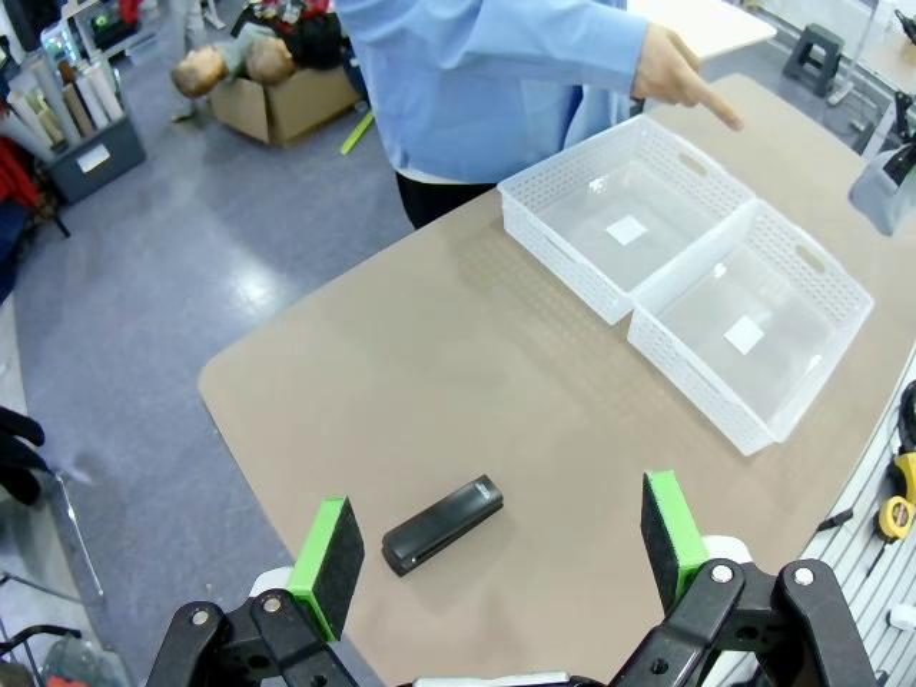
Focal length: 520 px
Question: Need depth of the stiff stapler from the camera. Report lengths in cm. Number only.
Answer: 43.3

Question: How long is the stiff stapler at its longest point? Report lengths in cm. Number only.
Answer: 11.8

